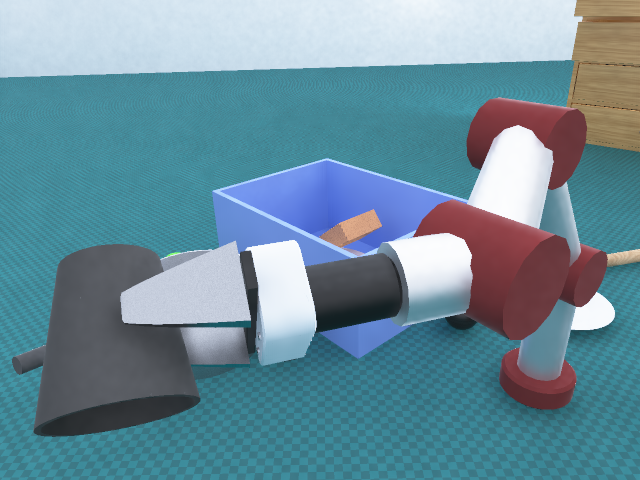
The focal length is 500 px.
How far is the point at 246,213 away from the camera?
88.8 cm

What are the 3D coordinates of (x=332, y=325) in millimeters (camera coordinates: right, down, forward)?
(8, 52, 305)

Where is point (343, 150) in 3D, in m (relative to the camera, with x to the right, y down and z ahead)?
(0.085, -0.325, 1.807)

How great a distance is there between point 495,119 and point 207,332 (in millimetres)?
321

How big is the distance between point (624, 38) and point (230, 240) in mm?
1392

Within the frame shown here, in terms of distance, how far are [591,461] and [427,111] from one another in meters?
1.993

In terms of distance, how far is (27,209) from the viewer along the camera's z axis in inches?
53.99

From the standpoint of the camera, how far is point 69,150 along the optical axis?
191.9 centimetres

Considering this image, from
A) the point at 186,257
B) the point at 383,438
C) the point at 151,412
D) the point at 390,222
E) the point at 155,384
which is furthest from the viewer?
the point at 390,222

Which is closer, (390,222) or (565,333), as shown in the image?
(565,333)

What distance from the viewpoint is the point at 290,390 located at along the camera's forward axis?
707mm

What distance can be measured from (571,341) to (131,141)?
178.2 centimetres

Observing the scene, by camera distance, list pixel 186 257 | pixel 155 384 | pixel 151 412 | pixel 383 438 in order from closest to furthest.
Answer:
pixel 155 384 < pixel 151 412 < pixel 383 438 < pixel 186 257

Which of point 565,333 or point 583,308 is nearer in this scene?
point 565,333

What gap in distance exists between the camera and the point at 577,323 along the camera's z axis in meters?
0.822

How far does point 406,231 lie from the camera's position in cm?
100.6

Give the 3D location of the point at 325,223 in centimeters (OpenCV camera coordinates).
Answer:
(1.3, -3.9, 118.8)

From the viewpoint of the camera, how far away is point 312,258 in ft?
2.539

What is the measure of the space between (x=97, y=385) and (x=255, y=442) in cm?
42.9

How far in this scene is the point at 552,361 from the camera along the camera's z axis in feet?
2.118

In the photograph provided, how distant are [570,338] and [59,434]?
2.469 ft

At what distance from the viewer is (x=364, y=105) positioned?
2543 mm

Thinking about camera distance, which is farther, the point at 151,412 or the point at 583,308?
the point at 583,308
